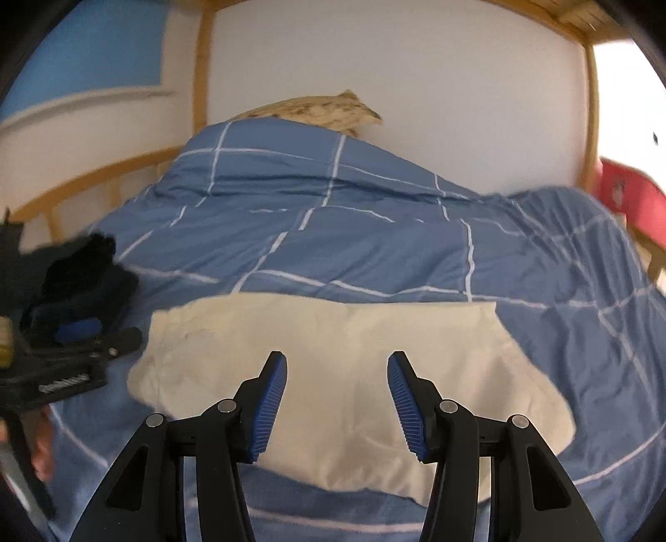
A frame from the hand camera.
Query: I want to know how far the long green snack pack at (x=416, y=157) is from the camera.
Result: I don't see the long green snack pack anywhere in the frame.
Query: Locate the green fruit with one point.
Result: The camera can't see the green fruit from here.
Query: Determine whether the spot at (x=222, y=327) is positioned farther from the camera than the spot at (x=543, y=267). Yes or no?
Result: No.
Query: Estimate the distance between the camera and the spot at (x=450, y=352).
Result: Looking through the camera, the spot at (x=450, y=352) is about 248 mm away.
